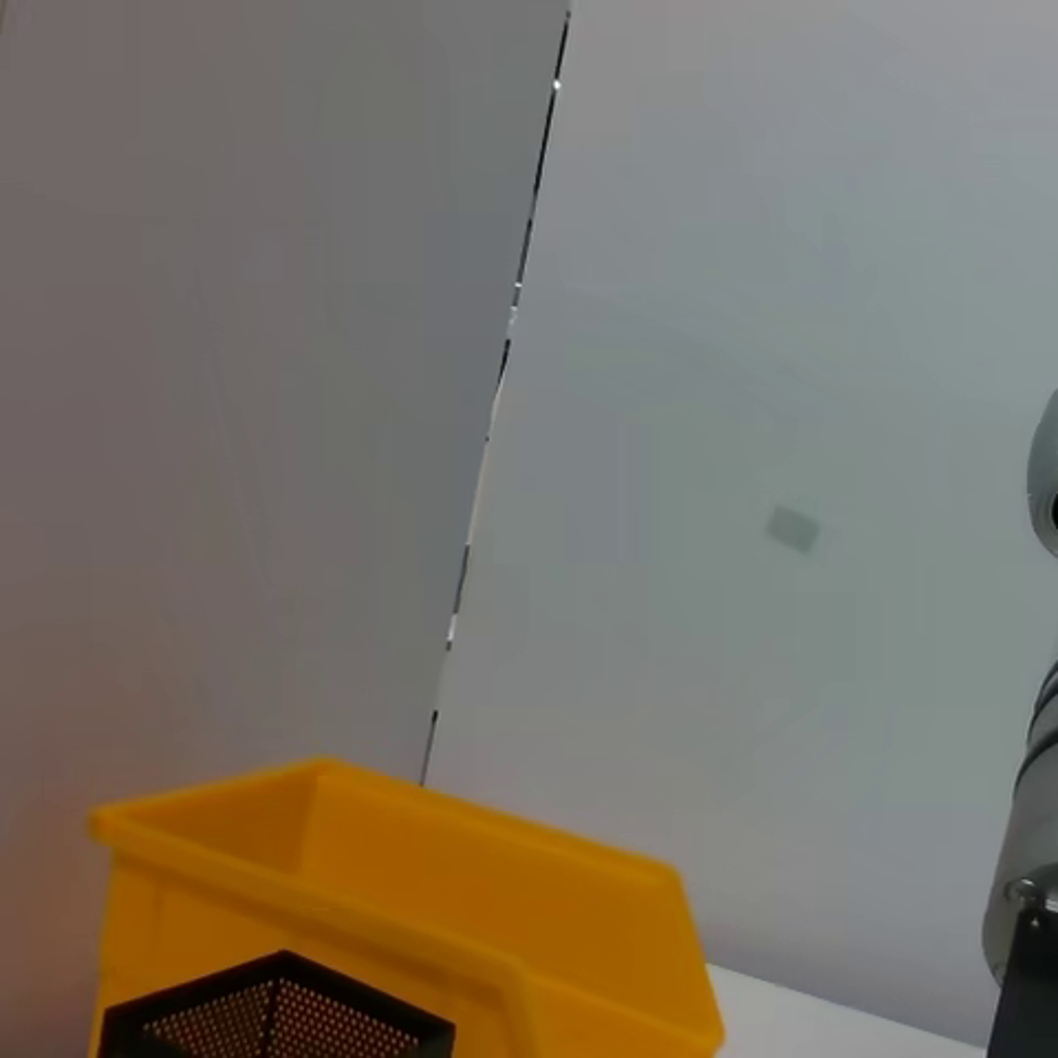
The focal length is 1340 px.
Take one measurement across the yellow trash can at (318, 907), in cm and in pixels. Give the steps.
True size ≈ 22.0 cm
Edges: (108, 905), (687, 912)
Size in the image = √((687 - 108)² + (912 - 905)²) = 579 px
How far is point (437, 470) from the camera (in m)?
0.777
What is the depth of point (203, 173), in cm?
54.3
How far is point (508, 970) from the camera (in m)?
0.433
